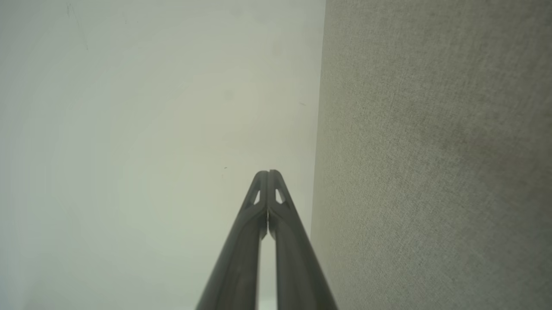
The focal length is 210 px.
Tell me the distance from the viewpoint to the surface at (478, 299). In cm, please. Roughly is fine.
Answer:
12
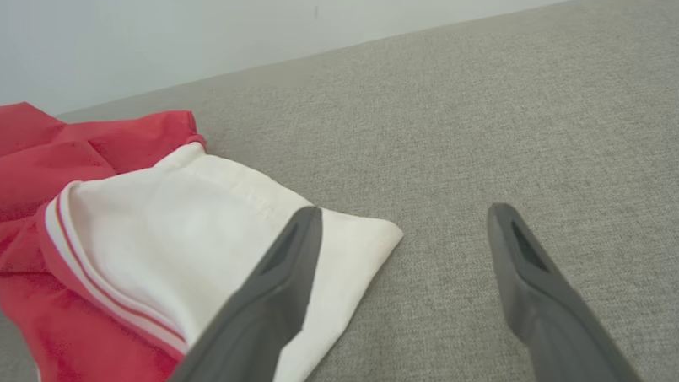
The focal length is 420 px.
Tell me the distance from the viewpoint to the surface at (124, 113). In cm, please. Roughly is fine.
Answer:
41
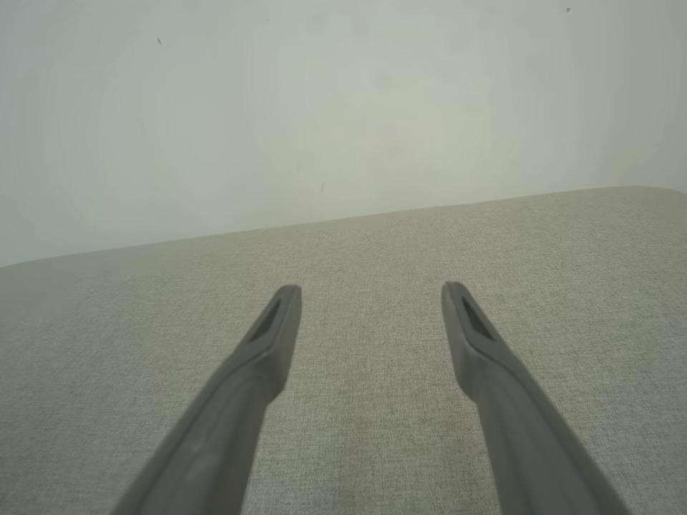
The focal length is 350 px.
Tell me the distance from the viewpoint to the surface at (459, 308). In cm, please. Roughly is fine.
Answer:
9
